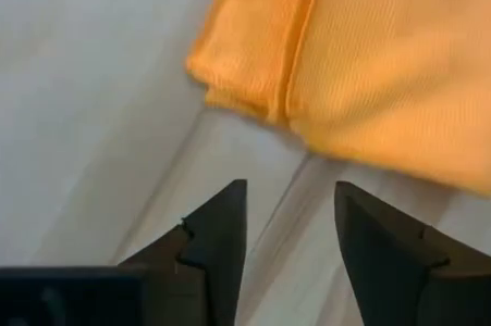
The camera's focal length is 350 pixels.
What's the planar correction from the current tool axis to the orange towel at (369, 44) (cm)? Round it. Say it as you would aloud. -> right by four centimetres, then up by four centimetres
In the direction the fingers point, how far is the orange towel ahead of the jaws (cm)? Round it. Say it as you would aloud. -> eight centimetres
